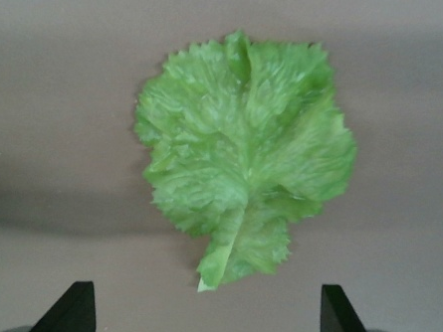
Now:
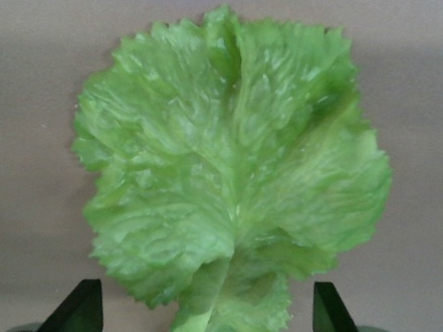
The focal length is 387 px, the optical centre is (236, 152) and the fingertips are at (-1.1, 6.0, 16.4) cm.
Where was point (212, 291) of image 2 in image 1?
[233, 229]
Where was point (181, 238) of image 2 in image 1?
[212, 190]
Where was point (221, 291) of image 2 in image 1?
[238, 233]
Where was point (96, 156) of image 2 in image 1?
[150, 136]
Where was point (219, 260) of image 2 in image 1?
[237, 208]
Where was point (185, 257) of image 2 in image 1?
[215, 204]
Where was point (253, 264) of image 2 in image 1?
[261, 212]
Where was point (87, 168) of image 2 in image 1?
[144, 144]
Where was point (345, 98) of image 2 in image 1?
[324, 92]
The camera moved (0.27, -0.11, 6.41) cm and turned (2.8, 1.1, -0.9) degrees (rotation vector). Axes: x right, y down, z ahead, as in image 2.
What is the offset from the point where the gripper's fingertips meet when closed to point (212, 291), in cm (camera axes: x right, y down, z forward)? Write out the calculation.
Same point in image 1: (233, 229)
Lens distortion: small
With the camera's turn undone = (233, 229) rotated by (-2.8, -1.1, 0.9) degrees = (224, 249)
Disparity in y = 249 − 291 = -42 px
Pixels from centre = 249 − 152 = 97 px
Depth = (focal length × move down − pixels from centre × move ahead) / disparity = (387 × (-0.11) − 97 × 6.41) / (-42) = (-42.57 − 621.77) / (-42) = -664.34 / (-42) = 15.8 cm
Right of the camera = (x − centre x) × depth / focal length = (212 − 236) × 15.8 / 387 = -1.0 cm
Down from the camera = (y − centre y) × depth / focal length = (291 − 152) × 15.8 / 387 = 5.7 cm
From the fingertips = (right, down, depth) − fingertips = (-1.0, 5.7, 15.8) − (-1.1, 6.0, 16.4) = (0.1, -0.3, -0.6) cm
Between the fingers? yes
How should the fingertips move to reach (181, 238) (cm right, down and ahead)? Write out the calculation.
Same point in image 1: (212, 190)
Lens distortion: small
With the camera's turn undone = (212, 190) rotated by (-2.8, -1.1, 0.9) degrees = (204, 209)
Disparity in y = 209 − 238 = -29 px
Pixels from centre = 209 − 152 = 57 px
Depth = (focal length × move down − pixels from centre × move ahead) / disparity = (387 × (-0.11) − 57 × 6.41) / (-29) = (-42.57 − 365.37) / (-29) = -407.94 / (-29) = 14.1 cm
Right of the camera = (x − centre x) × depth / focal length = (181 − 236) × 14.1 / 387 = -2.0 cm
Down from the camera = (y − centre y) × depth / focal length = (238 − 152) × 14.1 / 387 = 3.1 cm
From the fingertips = (right, down, depth) − fingertips = (-2.0, 3.1, 14.1) − (-1.1, 6.0, 16.4) = (-0.9, -2.9, -2.3) cm
Between the fingers? no
